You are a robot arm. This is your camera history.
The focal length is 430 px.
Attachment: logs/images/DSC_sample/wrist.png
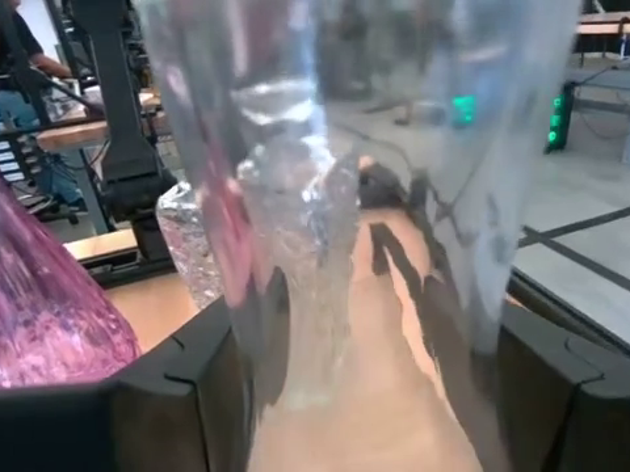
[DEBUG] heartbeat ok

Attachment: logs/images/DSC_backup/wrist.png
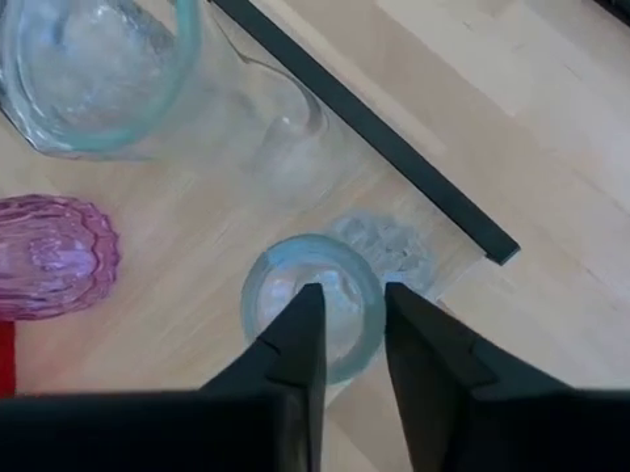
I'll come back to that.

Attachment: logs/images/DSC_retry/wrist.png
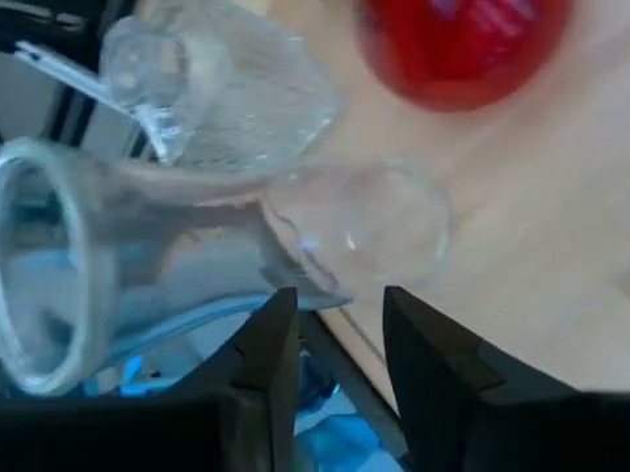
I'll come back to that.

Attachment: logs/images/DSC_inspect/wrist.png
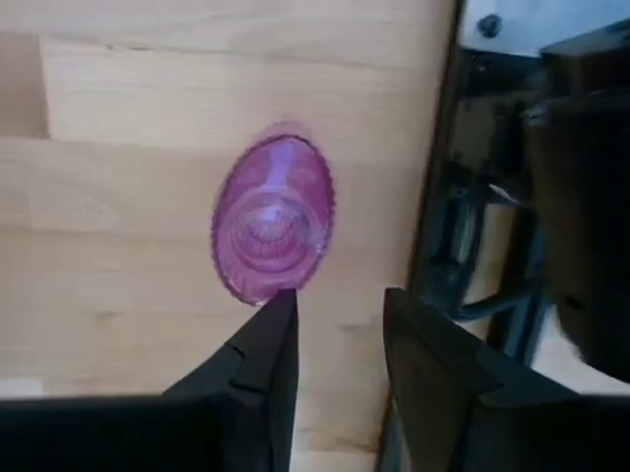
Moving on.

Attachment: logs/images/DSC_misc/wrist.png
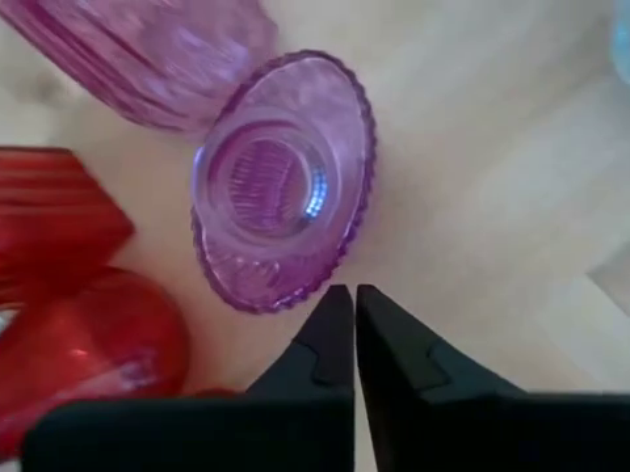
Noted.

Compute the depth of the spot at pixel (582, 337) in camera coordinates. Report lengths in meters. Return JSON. {"result_m": 0.29}
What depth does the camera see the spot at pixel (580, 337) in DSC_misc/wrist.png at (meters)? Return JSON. {"result_m": 0.29}
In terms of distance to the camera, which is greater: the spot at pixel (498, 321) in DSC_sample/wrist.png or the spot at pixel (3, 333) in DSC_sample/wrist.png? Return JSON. {"result": "spot at pixel (3, 333) in DSC_sample/wrist.png"}
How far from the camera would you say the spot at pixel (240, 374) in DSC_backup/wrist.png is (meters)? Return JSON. {"result_m": 0.06}
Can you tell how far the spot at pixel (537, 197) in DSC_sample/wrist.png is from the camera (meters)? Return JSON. {"result_m": 2.41}
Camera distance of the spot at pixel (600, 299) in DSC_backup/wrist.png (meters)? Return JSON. {"result_m": 0.33}
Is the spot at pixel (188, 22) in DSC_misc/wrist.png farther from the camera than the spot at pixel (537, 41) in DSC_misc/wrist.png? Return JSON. {"result": false}
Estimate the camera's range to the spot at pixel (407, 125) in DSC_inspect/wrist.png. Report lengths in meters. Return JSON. {"result_m": 0.21}
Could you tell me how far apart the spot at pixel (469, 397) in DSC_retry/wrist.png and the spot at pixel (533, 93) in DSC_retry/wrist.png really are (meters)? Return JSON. {"result_m": 0.13}
